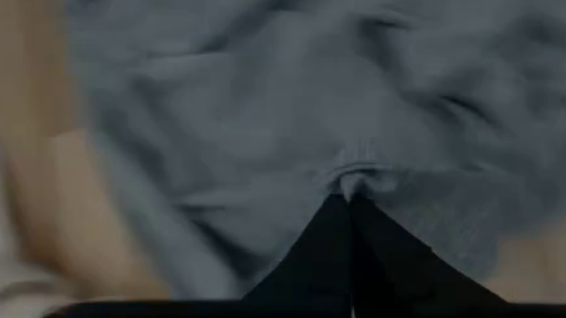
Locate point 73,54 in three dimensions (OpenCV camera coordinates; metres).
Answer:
(-0.129, -0.065, 0.266)

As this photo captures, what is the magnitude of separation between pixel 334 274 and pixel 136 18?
0.751ft

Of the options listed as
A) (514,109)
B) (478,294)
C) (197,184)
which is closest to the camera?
(478,294)

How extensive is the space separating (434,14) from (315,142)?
0.09m

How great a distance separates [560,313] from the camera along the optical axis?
0.03 m

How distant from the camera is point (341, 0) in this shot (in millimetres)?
219

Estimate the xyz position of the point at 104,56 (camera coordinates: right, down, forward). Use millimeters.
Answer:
(-106, -61, 255)

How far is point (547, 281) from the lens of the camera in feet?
0.64

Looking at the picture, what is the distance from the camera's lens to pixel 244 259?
0.23m

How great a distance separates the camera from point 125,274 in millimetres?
252

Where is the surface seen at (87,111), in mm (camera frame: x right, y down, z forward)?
(-117, -29, 260)

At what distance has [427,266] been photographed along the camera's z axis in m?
0.07

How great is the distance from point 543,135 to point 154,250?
21.3 cm

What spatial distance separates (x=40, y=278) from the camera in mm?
248

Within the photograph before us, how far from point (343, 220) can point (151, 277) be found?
7.40 inches

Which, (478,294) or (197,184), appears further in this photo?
(197,184)

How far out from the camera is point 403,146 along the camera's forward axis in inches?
8.02

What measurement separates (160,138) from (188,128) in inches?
0.67

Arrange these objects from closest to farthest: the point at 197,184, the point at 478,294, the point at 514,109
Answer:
the point at 478,294 → the point at 514,109 → the point at 197,184

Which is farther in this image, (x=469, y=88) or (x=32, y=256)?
(x=32, y=256)

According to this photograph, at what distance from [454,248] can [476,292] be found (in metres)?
0.16

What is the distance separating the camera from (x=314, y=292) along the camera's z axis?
61mm

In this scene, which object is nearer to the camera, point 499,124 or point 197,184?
point 499,124
